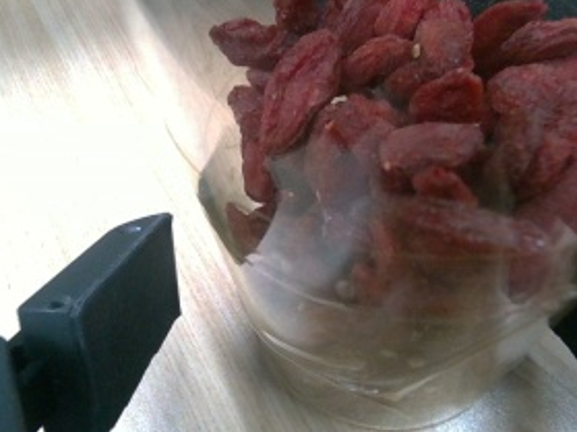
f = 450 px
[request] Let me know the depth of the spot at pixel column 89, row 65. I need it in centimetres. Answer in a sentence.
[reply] The depth of the spot at pixel column 89, row 65 is 19.2 centimetres.
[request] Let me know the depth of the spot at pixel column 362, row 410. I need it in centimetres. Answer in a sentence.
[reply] The depth of the spot at pixel column 362, row 410 is 8.5 centimetres.
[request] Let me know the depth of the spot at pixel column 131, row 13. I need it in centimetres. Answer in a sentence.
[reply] The depth of the spot at pixel column 131, row 13 is 21.3 centimetres.
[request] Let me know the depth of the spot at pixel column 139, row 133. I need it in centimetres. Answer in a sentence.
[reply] The depth of the spot at pixel column 139, row 133 is 16.4 centimetres.
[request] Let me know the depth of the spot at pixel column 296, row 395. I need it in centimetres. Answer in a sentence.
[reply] The depth of the spot at pixel column 296, row 395 is 9.2 centimetres.
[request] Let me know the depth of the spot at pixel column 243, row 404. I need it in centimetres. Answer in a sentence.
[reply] The depth of the spot at pixel column 243, row 404 is 10.6 centimetres.
